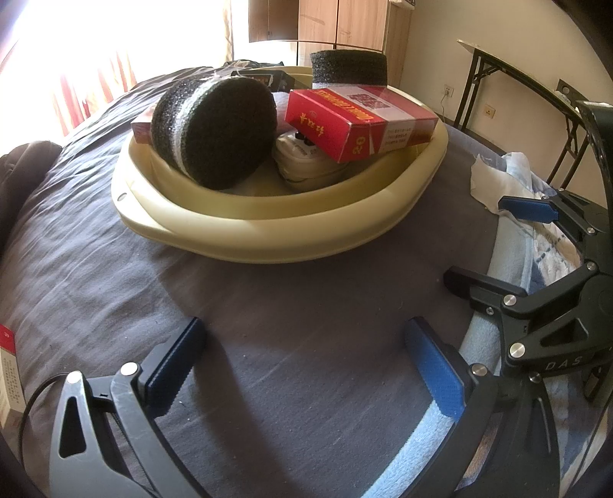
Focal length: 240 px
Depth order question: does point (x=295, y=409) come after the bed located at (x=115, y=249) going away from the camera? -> nope
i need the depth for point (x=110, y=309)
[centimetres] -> 10.2 centimetres
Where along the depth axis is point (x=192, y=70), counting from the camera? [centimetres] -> 37.3 centimetres
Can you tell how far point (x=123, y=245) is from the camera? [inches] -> 5.0 inches
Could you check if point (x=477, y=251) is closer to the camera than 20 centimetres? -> yep
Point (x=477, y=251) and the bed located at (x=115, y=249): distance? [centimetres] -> 25.1 centimetres
